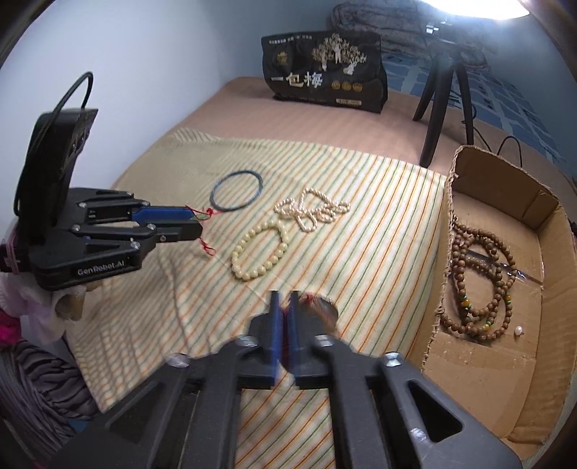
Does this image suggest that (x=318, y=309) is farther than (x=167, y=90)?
No

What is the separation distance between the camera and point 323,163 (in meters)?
0.259

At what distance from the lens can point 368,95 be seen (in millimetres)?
290

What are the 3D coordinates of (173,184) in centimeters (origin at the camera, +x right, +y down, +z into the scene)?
(-17.4, -8.7, 31.0)

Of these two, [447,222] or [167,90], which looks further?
[167,90]

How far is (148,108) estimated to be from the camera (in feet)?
1.261

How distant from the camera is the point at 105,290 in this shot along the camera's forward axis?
0.234m

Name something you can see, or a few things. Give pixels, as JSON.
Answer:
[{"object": "brown bead necklace", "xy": [476, 281]}, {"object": "cardboard box", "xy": [519, 364]}, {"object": "watch", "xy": [321, 307]}, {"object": "loose pearl", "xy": [518, 330]}]

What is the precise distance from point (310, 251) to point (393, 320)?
3.74 inches

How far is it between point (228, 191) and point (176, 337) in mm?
182

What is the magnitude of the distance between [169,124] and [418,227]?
0.567 m

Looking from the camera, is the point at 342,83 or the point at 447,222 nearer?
the point at 447,222

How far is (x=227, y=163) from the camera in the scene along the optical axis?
0.302 meters

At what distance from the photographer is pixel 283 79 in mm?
349

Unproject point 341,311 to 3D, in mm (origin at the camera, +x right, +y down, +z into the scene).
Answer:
(46, 57, 167)

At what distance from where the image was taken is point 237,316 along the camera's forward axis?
0.182 m

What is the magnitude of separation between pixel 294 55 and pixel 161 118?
34.5 centimetres

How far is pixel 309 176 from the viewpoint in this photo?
25.2 centimetres
